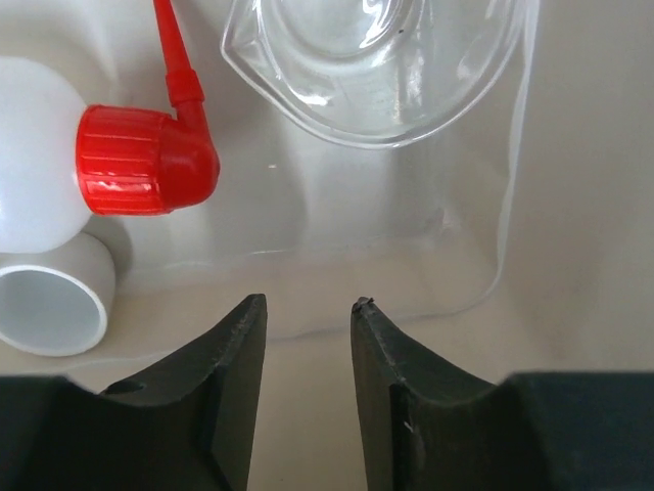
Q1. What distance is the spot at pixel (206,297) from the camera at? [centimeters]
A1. approx. 19.9 centimeters

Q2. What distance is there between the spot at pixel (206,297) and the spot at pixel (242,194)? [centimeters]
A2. approx. 5.1 centimeters

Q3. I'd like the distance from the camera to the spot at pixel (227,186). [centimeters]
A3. approx. 17.9 centimeters

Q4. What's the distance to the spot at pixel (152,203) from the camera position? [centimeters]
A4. approx. 13.5 centimeters

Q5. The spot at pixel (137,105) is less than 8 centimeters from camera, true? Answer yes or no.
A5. no

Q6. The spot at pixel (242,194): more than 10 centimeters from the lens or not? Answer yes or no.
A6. yes

